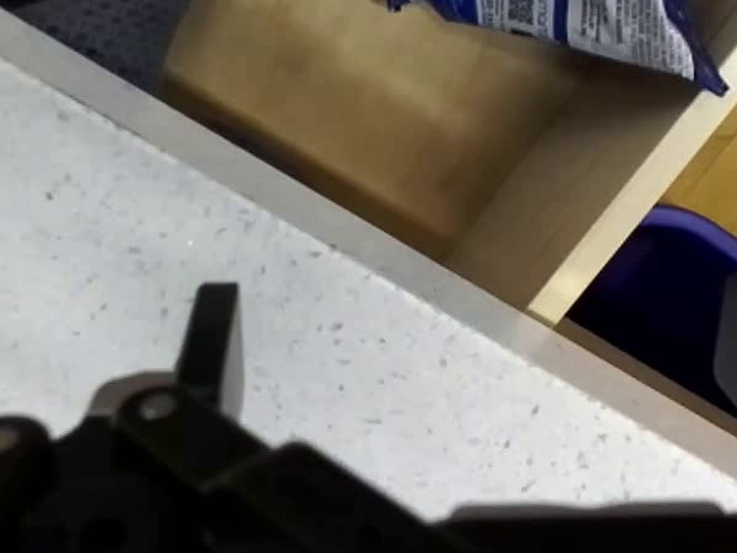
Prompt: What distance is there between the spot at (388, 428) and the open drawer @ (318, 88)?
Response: 16.6 cm

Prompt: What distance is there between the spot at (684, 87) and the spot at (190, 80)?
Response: 18.8 cm

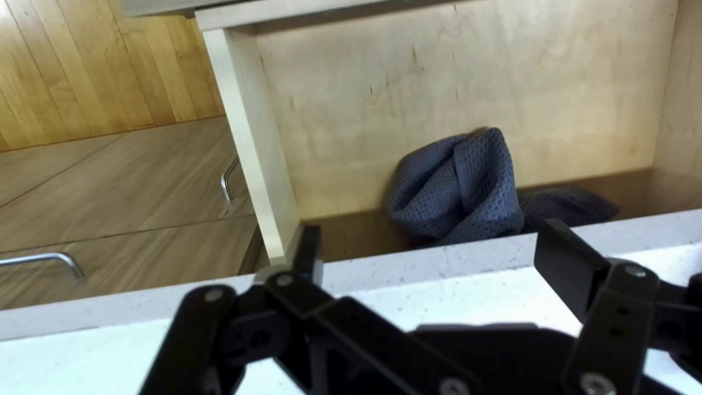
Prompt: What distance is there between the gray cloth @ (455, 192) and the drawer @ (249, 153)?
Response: 17.6 cm

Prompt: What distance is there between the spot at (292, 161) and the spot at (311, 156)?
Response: 1.9 cm

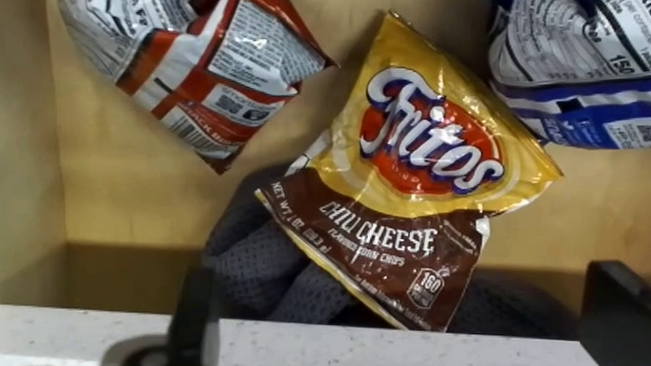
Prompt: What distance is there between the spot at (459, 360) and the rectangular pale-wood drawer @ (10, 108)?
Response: 22.9 cm

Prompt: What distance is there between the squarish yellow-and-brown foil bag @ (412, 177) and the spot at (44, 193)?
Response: 19.5 cm

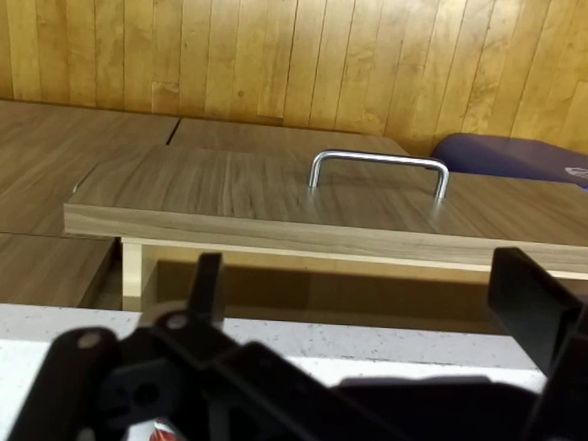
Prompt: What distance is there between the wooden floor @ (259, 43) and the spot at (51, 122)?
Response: 44.5 cm

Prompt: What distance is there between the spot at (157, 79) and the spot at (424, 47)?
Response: 56.8 cm

